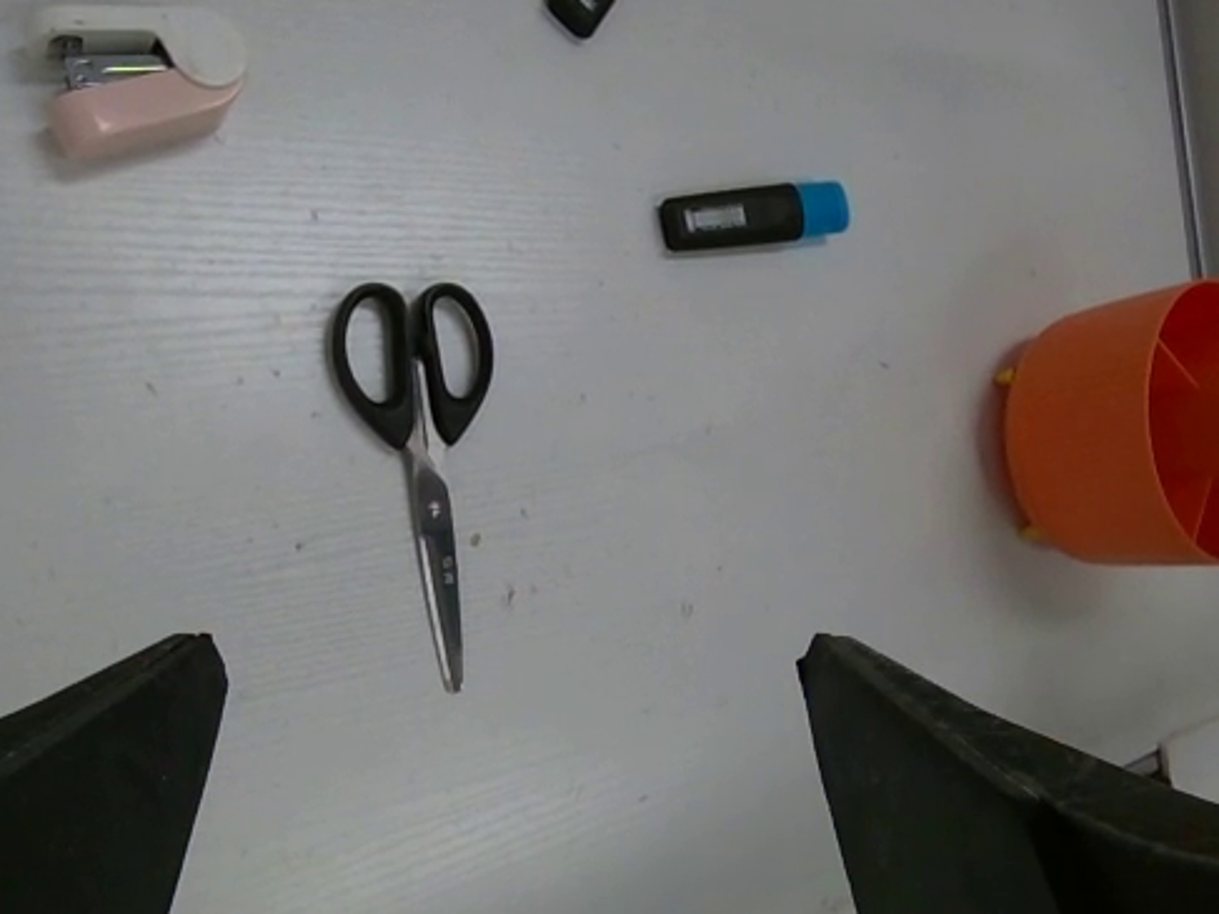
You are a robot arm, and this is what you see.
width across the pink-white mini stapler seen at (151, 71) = 54 millimetres
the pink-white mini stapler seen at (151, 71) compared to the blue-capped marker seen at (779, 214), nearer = the pink-white mini stapler
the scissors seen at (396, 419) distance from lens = 366 millimetres
